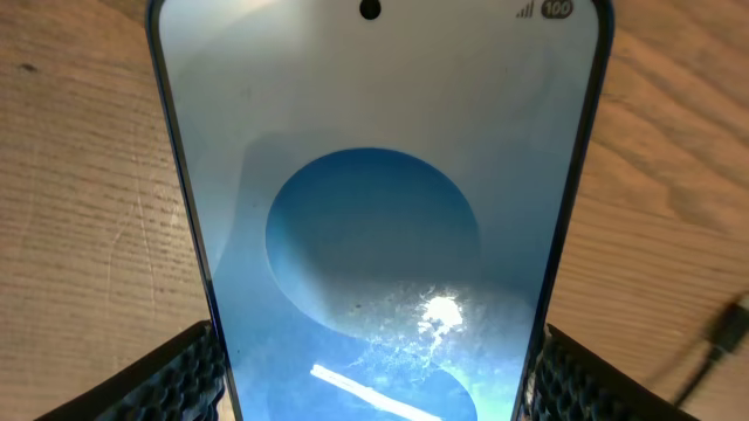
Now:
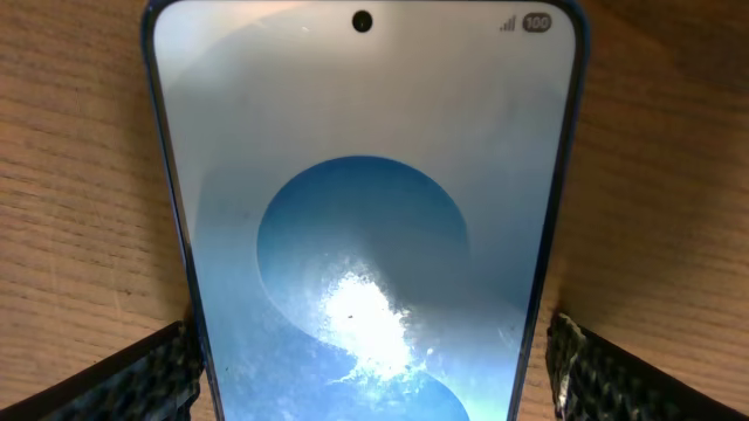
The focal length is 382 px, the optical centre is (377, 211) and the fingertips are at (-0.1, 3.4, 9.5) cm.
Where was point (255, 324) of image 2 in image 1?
[266, 311]
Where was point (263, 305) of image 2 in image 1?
[274, 293]
